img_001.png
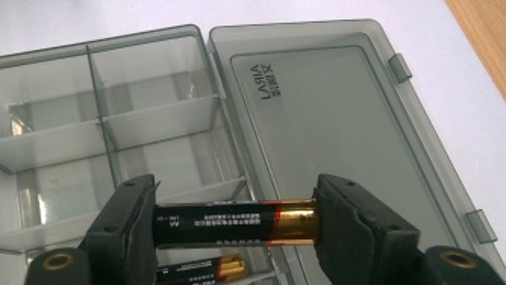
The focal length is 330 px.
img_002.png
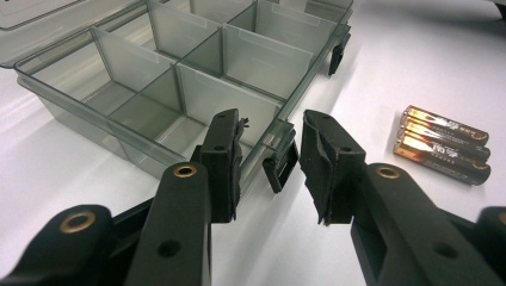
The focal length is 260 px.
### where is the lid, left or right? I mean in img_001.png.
right

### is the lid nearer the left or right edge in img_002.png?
left

